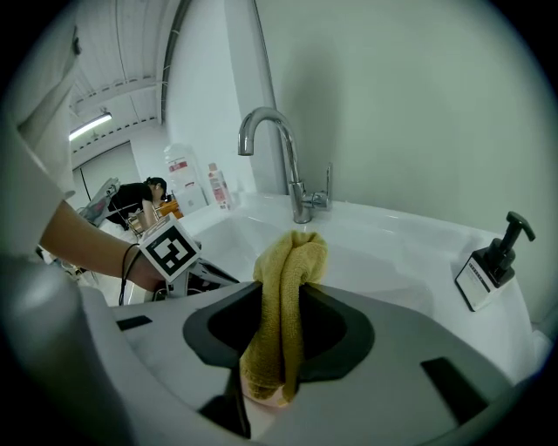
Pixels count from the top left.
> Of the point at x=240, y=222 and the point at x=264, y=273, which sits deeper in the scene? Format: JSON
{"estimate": "point at x=240, y=222"}
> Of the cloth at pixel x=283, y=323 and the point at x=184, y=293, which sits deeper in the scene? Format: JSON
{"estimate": "point at x=184, y=293"}
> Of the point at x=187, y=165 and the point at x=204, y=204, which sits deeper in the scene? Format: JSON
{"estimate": "point at x=204, y=204"}
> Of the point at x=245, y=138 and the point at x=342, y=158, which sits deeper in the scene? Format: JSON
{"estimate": "point at x=342, y=158"}
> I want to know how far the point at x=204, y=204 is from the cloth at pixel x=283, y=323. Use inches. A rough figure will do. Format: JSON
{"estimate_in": 59}
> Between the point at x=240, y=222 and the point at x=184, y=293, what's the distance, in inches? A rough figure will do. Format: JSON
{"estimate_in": 13}
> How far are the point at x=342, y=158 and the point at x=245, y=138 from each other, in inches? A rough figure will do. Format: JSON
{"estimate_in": 13}
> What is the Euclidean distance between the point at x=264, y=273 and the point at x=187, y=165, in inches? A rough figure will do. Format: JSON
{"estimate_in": 58}
